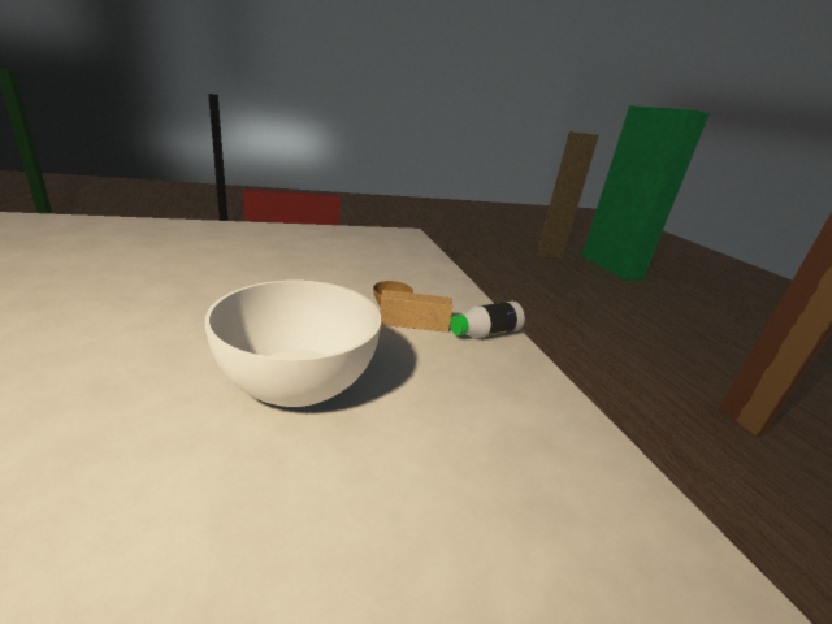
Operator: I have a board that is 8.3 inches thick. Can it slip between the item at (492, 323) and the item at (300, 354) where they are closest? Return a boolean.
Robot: False
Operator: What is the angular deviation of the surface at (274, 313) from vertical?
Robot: 19 degrees.
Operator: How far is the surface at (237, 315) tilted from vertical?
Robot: 11 degrees.
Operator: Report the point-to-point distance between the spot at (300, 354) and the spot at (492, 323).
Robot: 10.9 inches.
